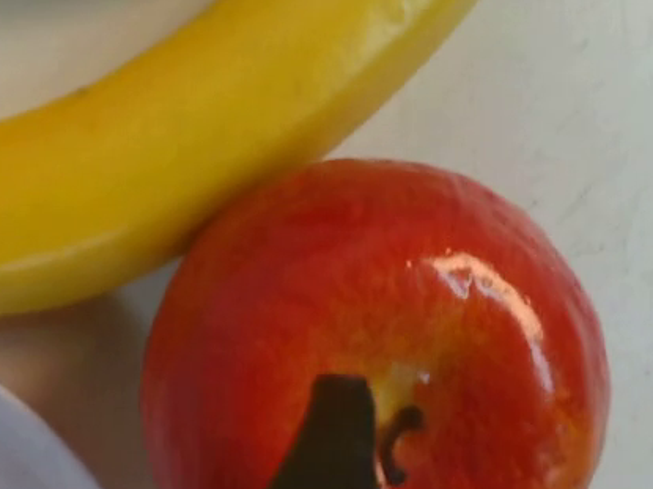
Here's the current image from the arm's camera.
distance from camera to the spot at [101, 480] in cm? 20.5 cm
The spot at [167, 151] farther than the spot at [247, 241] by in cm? 2.2 cm
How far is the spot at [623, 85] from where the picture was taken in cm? 20.4 cm
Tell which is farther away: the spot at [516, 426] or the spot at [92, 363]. the spot at [92, 363]
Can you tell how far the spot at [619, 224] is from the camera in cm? 20.5 cm
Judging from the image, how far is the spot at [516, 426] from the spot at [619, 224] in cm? 8.0 cm
